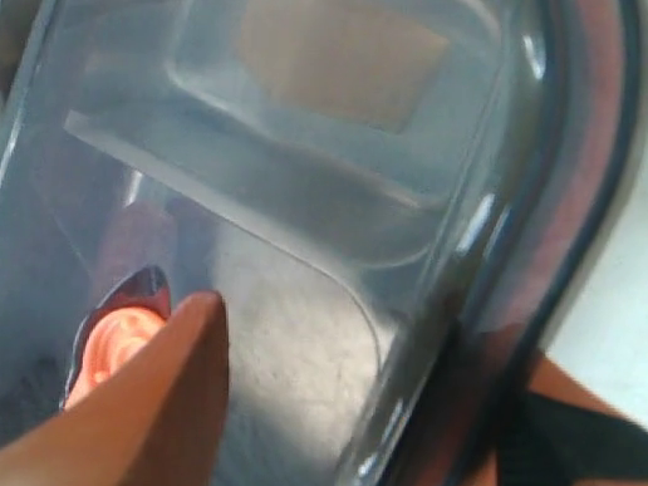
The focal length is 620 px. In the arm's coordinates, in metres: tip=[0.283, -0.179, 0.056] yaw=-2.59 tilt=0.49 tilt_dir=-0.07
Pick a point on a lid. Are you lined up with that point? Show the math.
Lid: pixel (290, 52)
Where the gripper would land: (429, 267)
Error right in the picture ≈ -0.045 m
Error up in the picture ≈ 0.066 m
Picture right, in the arm's axes = (cos(yaw), sin(yaw)) = (cos(-2.59), sin(-2.59)) = (-0.852, -0.524)
Picture up, in the arm's axes = (-sin(yaw), cos(yaw)) = (0.524, -0.852)
Move = error right × picture right + error up × picture up = -0.045 × (-0.852, -0.524) + 0.066 × (0.524, -0.852) = (0.073, -0.033) m
New position = tip + move = (0.283, -0.179) + (0.073, -0.033) = (0.356, -0.212) m
Distance to move = √(0.073² + (-0.033)²) = 0.080 m
Lined up (within 0.02 m)? 0.080 ≥ 0.02, so no
